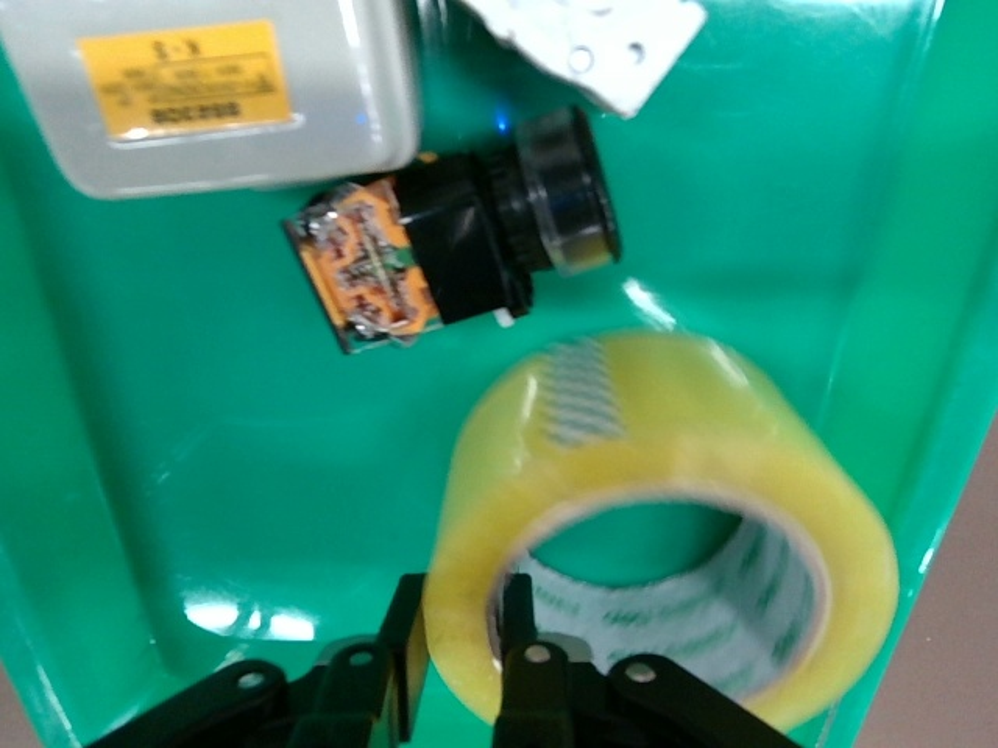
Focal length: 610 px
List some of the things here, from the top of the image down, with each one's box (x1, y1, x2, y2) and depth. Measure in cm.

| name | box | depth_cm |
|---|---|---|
| green plastic tray | [0, 0, 998, 746] | 18.2 |
| white metal bracket | [463, 0, 706, 117] | 10.3 |

